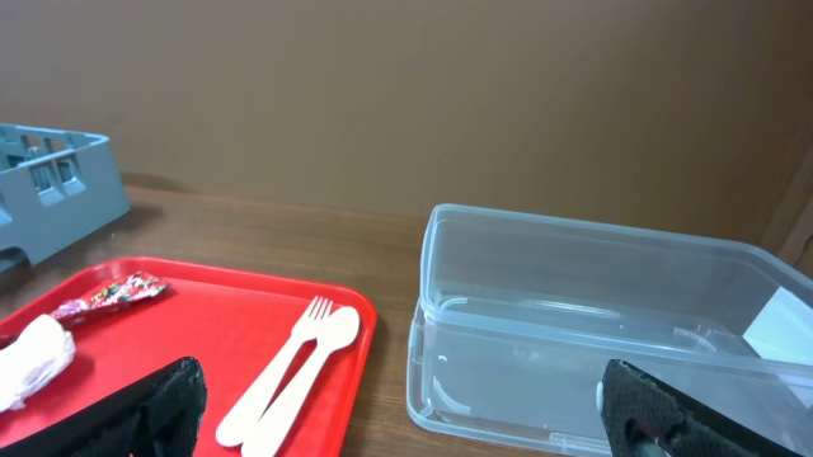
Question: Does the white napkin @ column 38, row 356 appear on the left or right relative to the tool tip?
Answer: left

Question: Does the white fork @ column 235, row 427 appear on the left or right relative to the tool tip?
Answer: left

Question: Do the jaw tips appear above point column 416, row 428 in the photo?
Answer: yes

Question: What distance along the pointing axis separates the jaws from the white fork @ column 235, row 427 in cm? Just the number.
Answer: 11.6

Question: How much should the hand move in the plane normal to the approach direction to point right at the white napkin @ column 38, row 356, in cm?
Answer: left: 25.4 and down: 12.8

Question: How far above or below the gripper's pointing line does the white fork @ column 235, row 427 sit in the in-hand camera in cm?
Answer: down: 15.8

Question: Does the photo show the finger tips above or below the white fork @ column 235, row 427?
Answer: above

